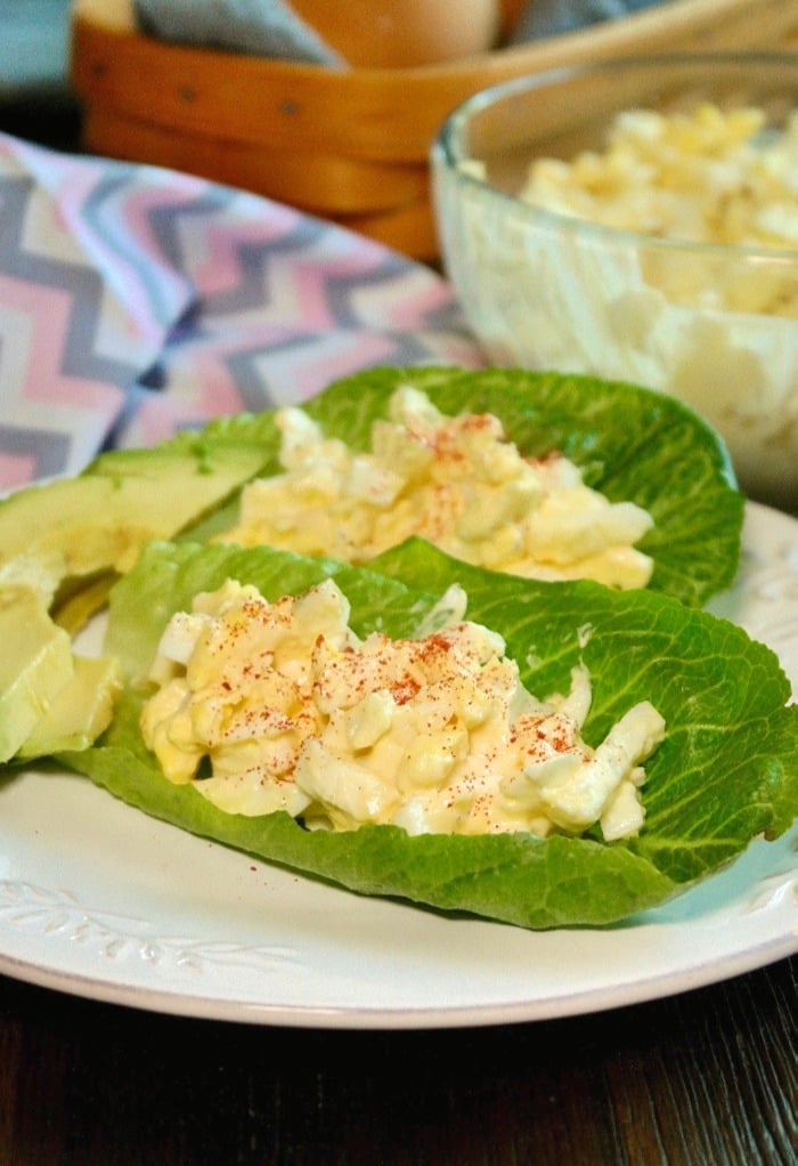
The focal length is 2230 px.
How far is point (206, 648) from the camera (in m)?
0.473
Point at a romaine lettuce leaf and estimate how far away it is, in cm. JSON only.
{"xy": [544, 633], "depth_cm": 48.2}
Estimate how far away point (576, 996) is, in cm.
39.9
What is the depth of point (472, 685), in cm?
44.9
